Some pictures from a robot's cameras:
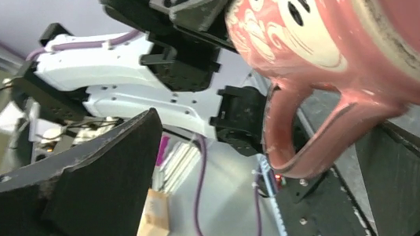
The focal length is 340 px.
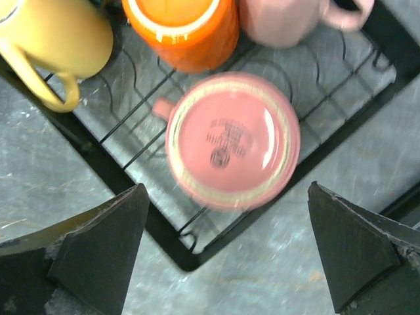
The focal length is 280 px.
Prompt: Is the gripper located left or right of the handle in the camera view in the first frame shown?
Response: left

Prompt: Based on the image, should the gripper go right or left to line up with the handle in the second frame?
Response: left

